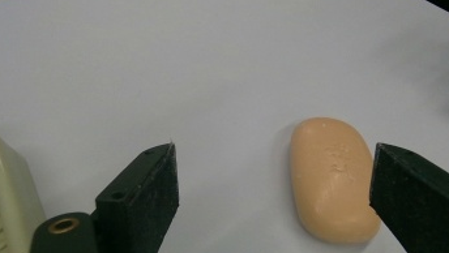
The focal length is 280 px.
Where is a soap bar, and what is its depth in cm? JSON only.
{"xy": [330, 179], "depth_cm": 16.9}
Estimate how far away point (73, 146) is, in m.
0.19
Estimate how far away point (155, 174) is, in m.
0.08
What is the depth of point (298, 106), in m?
0.24
